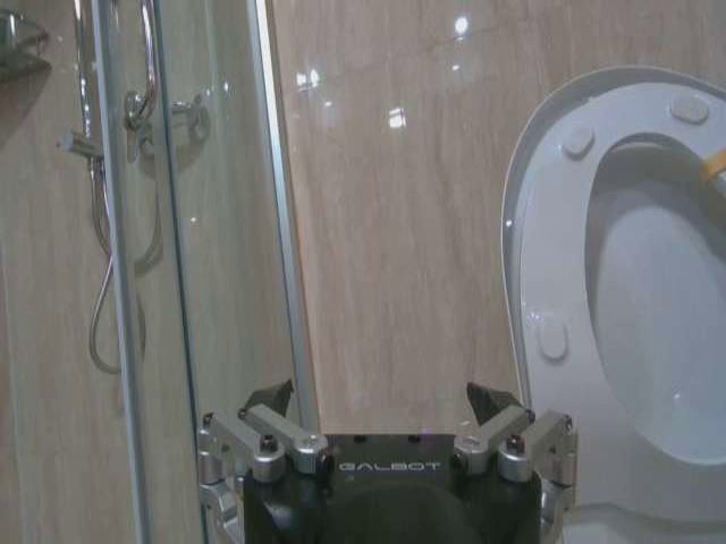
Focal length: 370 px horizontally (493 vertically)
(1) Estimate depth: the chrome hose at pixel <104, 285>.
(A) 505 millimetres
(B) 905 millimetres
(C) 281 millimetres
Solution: B
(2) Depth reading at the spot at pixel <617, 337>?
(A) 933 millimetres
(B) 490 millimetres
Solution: B
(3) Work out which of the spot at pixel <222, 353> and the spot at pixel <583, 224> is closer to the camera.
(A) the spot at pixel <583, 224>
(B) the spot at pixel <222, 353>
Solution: A
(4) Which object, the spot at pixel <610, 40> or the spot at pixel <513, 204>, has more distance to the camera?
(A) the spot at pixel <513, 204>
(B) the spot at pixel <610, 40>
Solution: B
